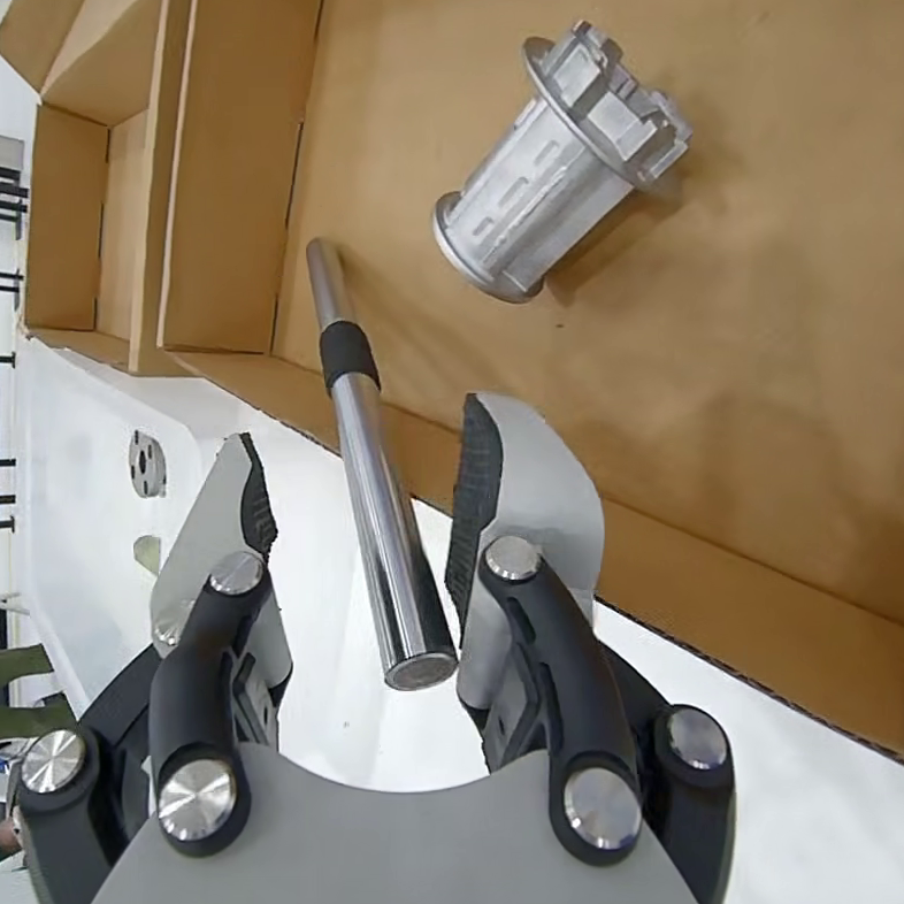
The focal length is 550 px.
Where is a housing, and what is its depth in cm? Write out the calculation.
Position in the image: (562, 165)
Opposite edges: (445, 256), (633, 75)
Apparent size = √((633 - 445)² + (256 - 75)²) = 261 px
Physical size ≈ 6.9 cm
Depth = focal length × physical size / apparent size = 550 × 6.9 / 261 = 14.5 cm
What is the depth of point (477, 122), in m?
0.214
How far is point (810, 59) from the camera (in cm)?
13.1
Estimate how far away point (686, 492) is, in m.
0.160
